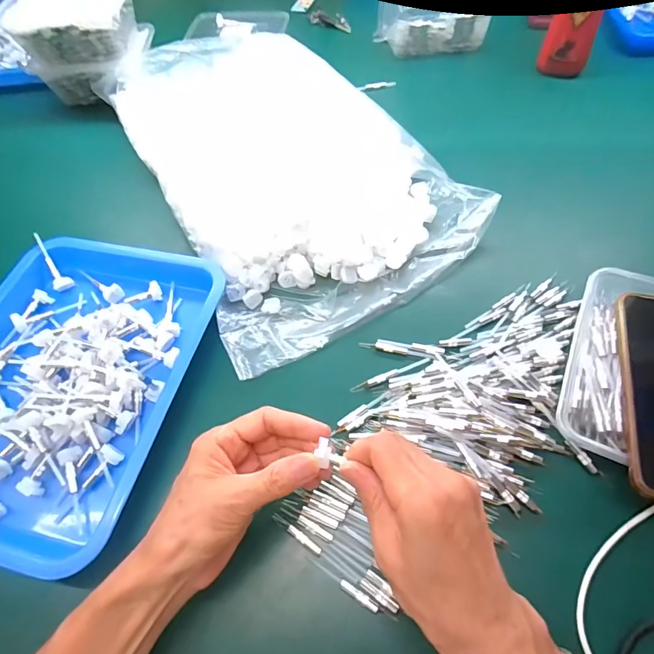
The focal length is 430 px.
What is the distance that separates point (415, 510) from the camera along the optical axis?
0.222 metres

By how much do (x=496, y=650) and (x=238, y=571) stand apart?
0.172 meters

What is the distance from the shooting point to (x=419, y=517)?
8.72 inches

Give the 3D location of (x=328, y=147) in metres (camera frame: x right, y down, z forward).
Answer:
(0.002, -0.217, 0.522)

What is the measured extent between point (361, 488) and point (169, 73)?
599 millimetres

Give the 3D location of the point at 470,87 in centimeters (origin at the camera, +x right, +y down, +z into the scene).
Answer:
(20.9, -34.9, 63.0)

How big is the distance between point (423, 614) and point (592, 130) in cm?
60.5

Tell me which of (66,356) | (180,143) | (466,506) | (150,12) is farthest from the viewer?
(150,12)

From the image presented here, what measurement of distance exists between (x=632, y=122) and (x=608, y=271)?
0.313 m

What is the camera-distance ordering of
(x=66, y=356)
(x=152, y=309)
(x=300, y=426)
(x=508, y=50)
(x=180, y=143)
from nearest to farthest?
1. (x=300, y=426)
2. (x=66, y=356)
3. (x=152, y=309)
4. (x=180, y=143)
5. (x=508, y=50)

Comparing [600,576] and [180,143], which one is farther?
[180,143]

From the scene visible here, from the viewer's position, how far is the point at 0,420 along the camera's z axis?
1.195 feet

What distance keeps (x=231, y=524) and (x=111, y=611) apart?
82mm

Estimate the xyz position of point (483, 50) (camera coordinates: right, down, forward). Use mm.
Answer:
(240, -424, 663)

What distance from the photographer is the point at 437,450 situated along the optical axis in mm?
333

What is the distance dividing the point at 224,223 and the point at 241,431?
25.1 centimetres

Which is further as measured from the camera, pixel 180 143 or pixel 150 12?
pixel 150 12

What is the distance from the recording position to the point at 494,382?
14.28 inches

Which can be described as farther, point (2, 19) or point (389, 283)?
point (2, 19)

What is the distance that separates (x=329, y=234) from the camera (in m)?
0.443

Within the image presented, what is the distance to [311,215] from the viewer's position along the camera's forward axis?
1.501 ft

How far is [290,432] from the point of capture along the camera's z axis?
28.8 centimetres

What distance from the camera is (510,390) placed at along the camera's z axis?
1.151ft
